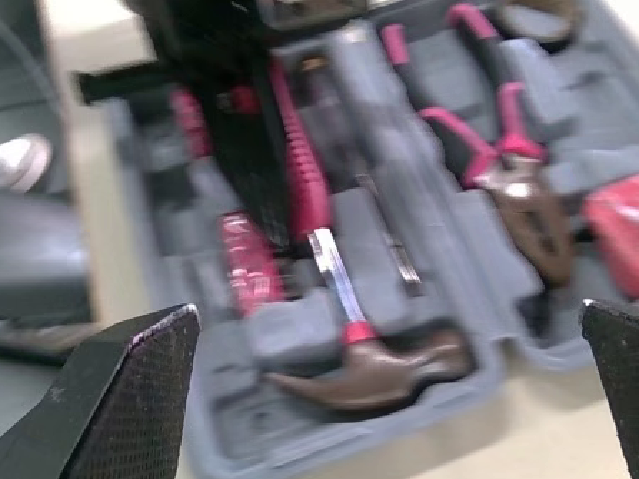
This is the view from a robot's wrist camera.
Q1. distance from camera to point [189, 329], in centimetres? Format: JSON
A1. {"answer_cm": 10.1}

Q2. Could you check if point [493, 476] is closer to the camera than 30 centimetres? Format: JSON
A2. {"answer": true}

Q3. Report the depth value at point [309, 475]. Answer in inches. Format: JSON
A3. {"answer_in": 7.8}

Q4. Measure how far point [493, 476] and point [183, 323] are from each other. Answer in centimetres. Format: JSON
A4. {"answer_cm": 15.1}

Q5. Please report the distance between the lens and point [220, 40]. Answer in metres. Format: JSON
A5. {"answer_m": 0.212}

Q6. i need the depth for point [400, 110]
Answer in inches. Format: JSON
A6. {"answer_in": 10.3}

